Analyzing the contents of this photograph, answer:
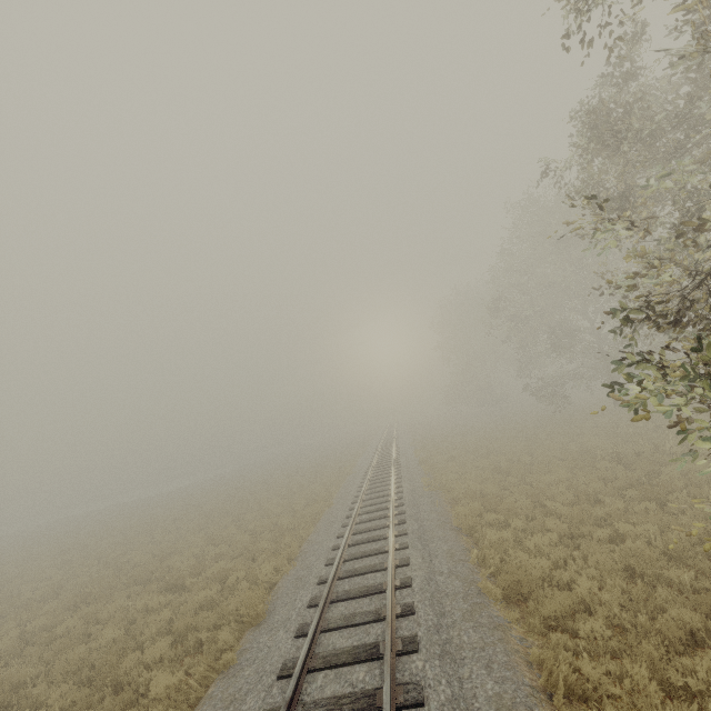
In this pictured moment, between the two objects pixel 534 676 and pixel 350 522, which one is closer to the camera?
pixel 534 676

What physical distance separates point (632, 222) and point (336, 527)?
43.5 feet

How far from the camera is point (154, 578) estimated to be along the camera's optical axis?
48.0ft

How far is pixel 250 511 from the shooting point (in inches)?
897

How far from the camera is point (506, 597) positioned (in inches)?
296

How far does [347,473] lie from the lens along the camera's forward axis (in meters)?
26.6

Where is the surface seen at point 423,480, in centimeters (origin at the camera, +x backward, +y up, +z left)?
(-1730, -608, -332)

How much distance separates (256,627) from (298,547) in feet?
18.2

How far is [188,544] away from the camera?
17953 mm

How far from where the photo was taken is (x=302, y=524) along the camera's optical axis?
52.6 feet

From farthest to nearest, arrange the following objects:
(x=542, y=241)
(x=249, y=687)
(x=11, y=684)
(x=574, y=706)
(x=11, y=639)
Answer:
(x=542, y=241) → (x=11, y=639) → (x=11, y=684) → (x=249, y=687) → (x=574, y=706)

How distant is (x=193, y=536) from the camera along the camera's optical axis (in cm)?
1877

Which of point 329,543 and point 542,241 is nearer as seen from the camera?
point 329,543

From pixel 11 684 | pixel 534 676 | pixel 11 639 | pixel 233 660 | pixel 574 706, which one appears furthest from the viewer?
pixel 11 639

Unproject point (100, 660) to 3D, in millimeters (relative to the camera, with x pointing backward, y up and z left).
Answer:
(-8891, -7626, 6376)

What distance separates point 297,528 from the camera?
1625 cm

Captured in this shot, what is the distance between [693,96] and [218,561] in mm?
20270

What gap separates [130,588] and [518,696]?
563 inches

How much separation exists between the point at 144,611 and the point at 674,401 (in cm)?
1477

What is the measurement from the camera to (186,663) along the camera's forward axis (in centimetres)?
816

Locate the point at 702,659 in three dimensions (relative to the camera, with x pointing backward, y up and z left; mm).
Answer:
(-4980, -4257, -4864)

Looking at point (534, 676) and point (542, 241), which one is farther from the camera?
point (542, 241)
